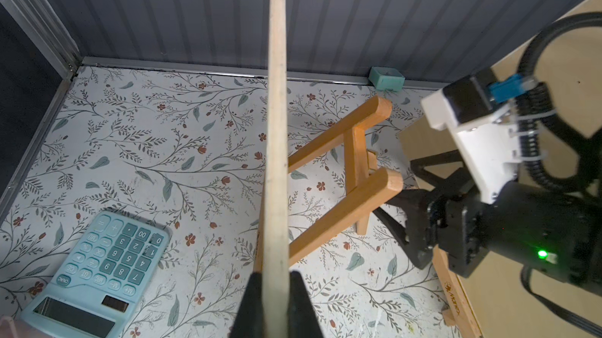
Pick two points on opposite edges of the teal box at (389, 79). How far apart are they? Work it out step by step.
Real size ≈ 7.6 cm
Opposite edges: (368, 78), (404, 81)
Size in pixels = √((404 − 368)² + (81 − 78)²) = 36 px
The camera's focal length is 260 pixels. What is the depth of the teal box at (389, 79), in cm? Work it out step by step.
Distance = focal length × real size / size in pixels = 260 × 7.6 / 36 = 54.9 cm
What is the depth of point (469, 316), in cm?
33.6
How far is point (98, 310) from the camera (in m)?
0.328
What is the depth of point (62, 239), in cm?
38.7
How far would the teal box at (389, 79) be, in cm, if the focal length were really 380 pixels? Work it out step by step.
Distance = focal length × real size / size in pixels = 380 × 7.6 / 36 = 80.2 cm
